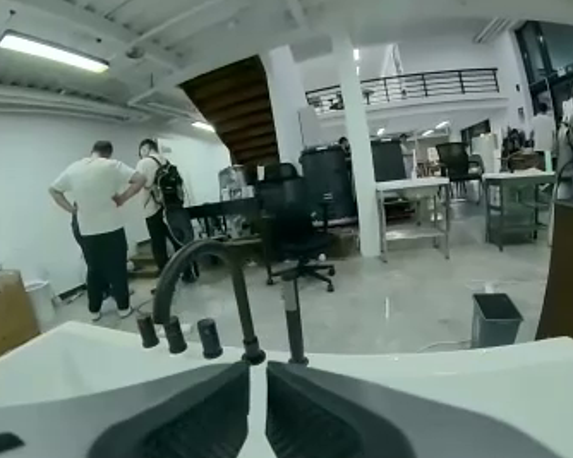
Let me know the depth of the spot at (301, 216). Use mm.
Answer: about 2502 millimeters
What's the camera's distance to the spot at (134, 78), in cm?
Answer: about 303.8 centimeters
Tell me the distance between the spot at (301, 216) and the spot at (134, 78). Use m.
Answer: about 3.104 meters
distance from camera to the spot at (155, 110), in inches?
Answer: about 153.6 inches
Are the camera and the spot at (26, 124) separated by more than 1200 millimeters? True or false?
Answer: true
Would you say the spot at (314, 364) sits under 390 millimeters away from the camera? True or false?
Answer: false
